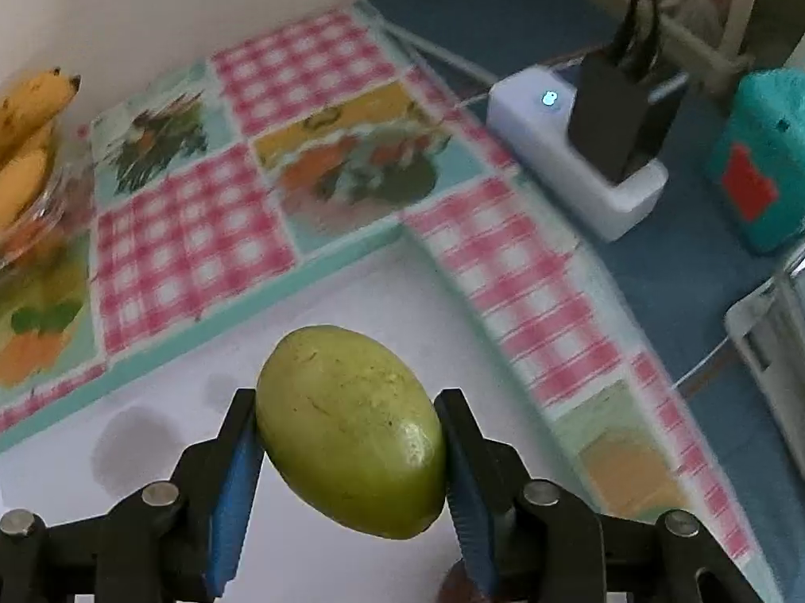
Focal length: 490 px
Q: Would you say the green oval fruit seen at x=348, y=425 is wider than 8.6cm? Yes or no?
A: No.
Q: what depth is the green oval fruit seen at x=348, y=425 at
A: 89mm.
